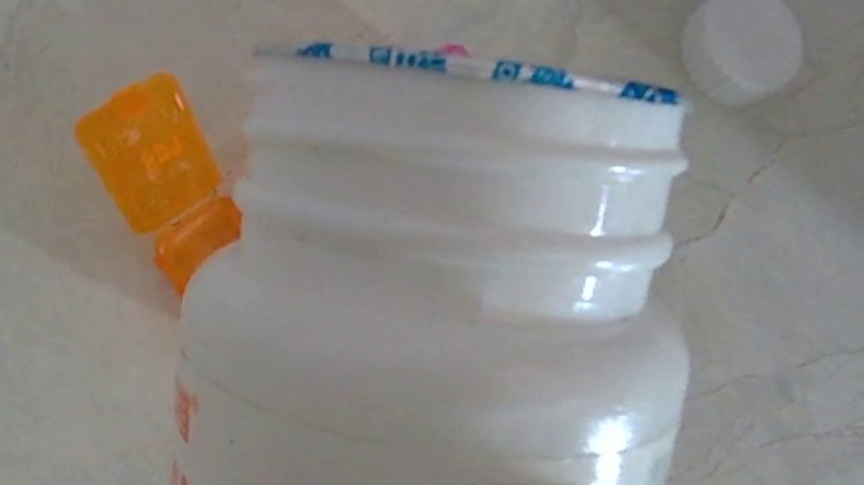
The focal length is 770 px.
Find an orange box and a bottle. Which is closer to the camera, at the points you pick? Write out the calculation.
Orange box: pixel (144, 146), depth ≈ 19.3 cm
Bottle: pixel (432, 377), depth ≈ 5.6 cm
Comparison: 5.6 < 19.3
Closer to the camera: bottle
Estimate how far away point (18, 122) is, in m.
0.227
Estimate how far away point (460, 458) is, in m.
0.056
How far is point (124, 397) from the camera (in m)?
0.221
